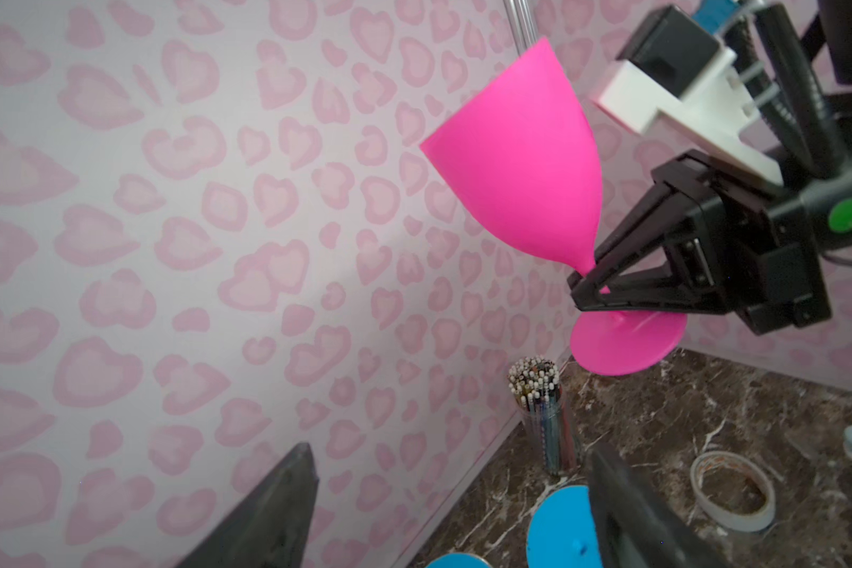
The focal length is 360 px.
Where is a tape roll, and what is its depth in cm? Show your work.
Position in the image: (718, 460)
Edge pixels: (709, 516), (756, 465)
Apparent size = √((756 - 709)² + (516 - 465)²) = 69 px
Physical size ≈ 9.6 cm
Depth = focal length × physical size / apparent size = 360 × 9.6 / 69 = 50.1 cm
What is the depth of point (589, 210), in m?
0.189
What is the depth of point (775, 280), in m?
0.157
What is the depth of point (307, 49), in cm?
49.2
